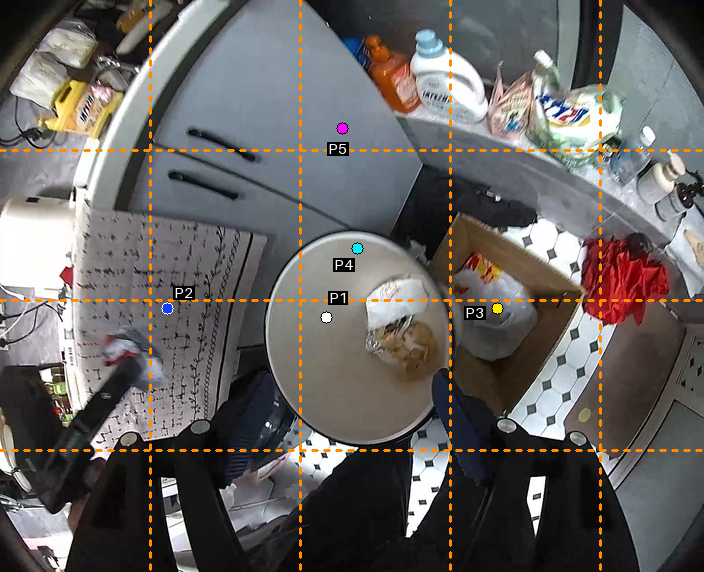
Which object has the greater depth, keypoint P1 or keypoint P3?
keypoint P3
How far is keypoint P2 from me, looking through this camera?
34.0 cm
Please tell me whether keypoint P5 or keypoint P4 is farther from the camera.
keypoint P5
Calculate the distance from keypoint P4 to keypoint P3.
61.8 cm
